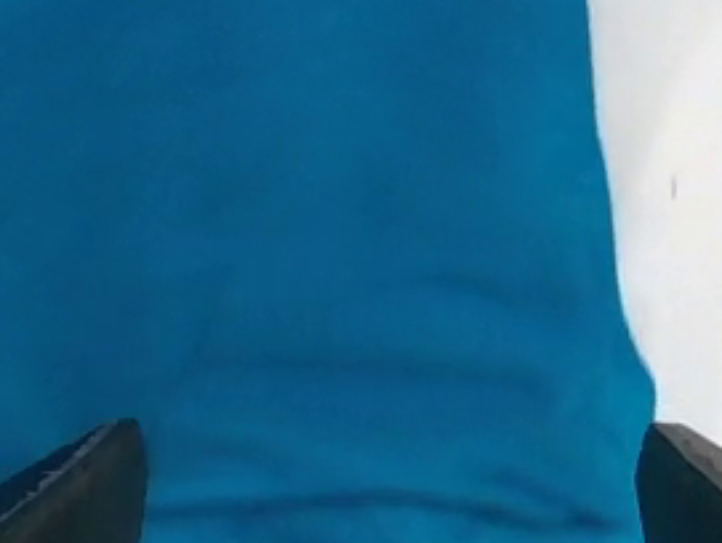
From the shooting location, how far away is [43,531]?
0.111m

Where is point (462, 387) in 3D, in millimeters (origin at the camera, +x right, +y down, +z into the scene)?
(17, 20, 174)

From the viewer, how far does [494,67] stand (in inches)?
6.65

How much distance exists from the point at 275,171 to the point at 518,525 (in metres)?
0.075

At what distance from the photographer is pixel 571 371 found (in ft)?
0.589

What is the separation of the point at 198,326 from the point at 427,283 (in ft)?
0.123

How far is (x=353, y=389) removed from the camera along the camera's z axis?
0.552ft

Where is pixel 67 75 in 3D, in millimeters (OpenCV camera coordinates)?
(-41, -27, 152)

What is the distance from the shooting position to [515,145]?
0.172 meters

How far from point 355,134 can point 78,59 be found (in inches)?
1.65

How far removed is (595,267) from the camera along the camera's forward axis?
0.587 feet

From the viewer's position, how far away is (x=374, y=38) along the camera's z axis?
16.3cm

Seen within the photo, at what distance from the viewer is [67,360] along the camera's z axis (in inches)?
6.14

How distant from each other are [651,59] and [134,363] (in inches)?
3.84

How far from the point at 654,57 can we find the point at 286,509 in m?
0.096

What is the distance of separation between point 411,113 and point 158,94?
0.039m

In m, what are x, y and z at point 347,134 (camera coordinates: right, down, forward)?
(-0.002, -0.021, 0.164)

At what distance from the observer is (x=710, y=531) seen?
4.68 inches
